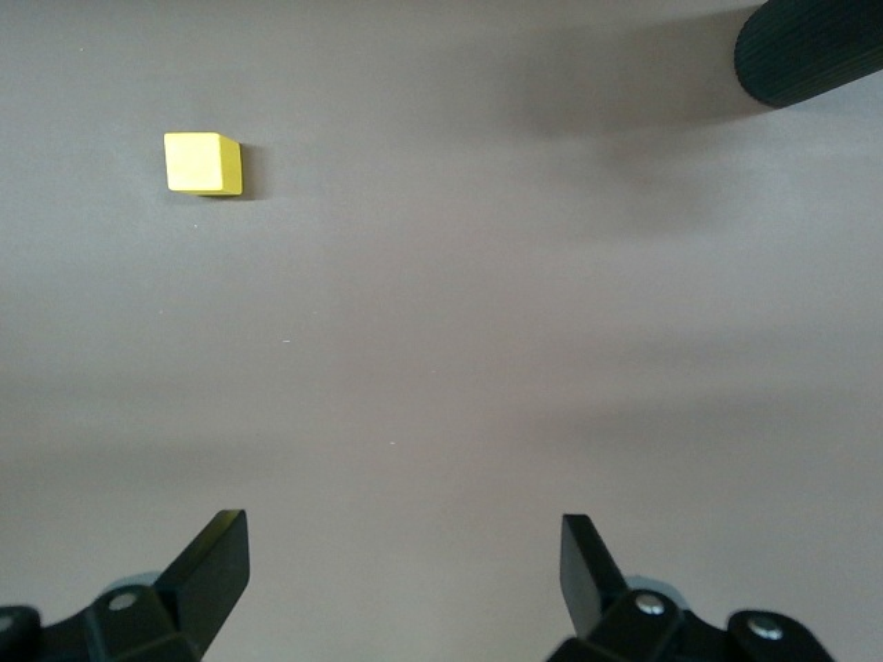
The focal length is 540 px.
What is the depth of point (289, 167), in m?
0.517
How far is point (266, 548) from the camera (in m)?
0.590
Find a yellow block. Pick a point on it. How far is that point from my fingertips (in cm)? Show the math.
Where the fingertips would meet: at (409, 527), depth ~ 16.4 cm
Yellow block: at (202, 162), depth ~ 46.7 cm
Forward = object depth - fingertip depth = 46.7 - 16.4 = 30.3 cm
Right of the fingertips ~ -20.3 cm
Down from the fingertips ~ -21.1 cm
Total distance = sqrt(forward**2 + right**2 + down**2) = sqrt(30.3**2 + (-20.3)**2 + (-21.1)**2) = 42.1 cm
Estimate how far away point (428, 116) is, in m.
0.507
